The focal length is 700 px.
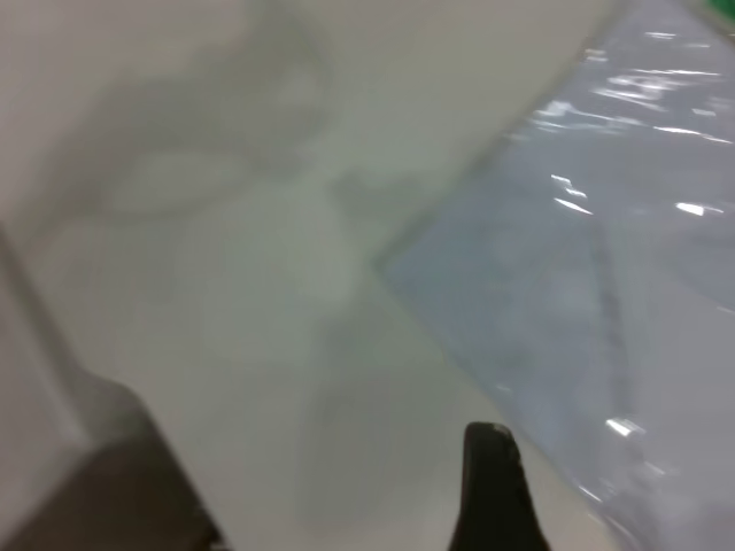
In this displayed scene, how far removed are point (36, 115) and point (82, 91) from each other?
0.048m

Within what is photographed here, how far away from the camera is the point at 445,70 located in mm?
440

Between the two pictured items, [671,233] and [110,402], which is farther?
[110,402]

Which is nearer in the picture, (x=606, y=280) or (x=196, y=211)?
(x=606, y=280)

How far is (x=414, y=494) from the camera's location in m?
0.365

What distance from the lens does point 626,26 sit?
40.0 cm

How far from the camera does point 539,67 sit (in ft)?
1.360

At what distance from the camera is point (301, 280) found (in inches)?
17.07

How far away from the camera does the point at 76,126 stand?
56.0cm

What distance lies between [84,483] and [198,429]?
0.093 meters

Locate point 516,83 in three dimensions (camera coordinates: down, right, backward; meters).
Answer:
(-0.118, 0.092, -0.417)

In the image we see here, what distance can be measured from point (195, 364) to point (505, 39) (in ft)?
0.918

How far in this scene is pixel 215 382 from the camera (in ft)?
1.430

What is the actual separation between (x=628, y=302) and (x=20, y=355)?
1.365 ft

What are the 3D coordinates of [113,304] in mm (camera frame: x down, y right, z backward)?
(16, -173, -489)

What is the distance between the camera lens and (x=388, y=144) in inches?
17.30

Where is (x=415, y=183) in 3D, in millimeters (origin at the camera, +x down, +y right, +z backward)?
(-60, 33, -423)

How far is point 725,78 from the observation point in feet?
1.207

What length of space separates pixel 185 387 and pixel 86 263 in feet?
0.448

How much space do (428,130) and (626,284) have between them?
0.152 meters
